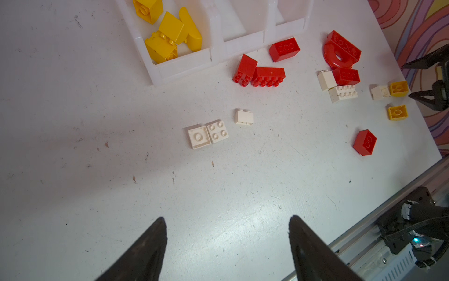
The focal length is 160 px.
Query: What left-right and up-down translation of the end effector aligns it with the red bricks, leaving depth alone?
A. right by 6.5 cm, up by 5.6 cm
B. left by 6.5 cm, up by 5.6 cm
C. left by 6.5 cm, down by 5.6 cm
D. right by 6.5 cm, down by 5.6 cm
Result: A
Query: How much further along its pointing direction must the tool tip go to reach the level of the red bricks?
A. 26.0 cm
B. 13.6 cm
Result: A
